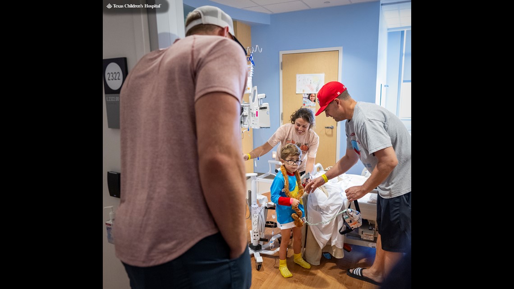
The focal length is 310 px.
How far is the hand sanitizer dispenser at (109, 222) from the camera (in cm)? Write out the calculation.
Endpoints: (109, 206), (110, 243)
True size ≈ 14.8 cm
Size in pixels = √((110 − 109)² + (243 − 206)²) = 37 px
Depth = focal length × true size ÷ size in pixels = 310 × 14.8 ÷ 37 = 124.0 cm
